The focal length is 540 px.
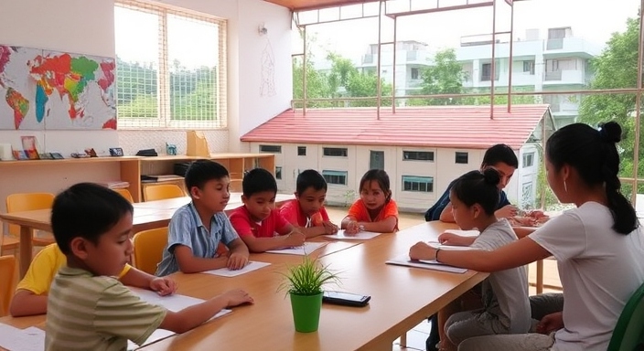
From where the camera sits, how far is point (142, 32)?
6.98 meters

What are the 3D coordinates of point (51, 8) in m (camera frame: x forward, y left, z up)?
(5.72, 2.84, 1.75)

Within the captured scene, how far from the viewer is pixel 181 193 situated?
16.1 feet

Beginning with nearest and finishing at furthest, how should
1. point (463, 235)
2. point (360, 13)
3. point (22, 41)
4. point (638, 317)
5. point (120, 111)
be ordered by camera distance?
1. point (638, 317)
2. point (463, 235)
3. point (22, 41)
4. point (120, 111)
5. point (360, 13)

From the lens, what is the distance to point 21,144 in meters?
5.50

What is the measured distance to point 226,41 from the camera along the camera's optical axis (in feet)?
27.3

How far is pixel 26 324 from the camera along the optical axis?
152 cm

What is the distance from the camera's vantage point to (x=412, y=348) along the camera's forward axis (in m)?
3.10

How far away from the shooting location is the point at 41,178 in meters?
5.74

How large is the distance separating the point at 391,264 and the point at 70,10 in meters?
5.25

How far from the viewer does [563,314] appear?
5.38 ft

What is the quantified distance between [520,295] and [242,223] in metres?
1.22

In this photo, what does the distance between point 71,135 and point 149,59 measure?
1.66 m

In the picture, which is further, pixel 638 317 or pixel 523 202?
pixel 523 202

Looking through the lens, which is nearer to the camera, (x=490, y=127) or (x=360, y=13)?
(x=490, y=127)

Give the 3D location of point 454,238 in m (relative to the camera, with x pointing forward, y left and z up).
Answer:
(2.44, -0.59, -0.28)

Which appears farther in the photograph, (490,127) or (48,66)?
(490,127)

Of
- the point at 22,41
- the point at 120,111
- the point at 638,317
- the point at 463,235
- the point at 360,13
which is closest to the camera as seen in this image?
the point at 638,317

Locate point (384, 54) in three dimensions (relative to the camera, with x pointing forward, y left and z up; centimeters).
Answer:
(815, -94, 181)

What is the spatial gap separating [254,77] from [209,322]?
753 cm

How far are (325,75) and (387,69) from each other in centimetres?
193

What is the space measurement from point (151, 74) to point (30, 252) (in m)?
4.14

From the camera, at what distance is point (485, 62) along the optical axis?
756cm
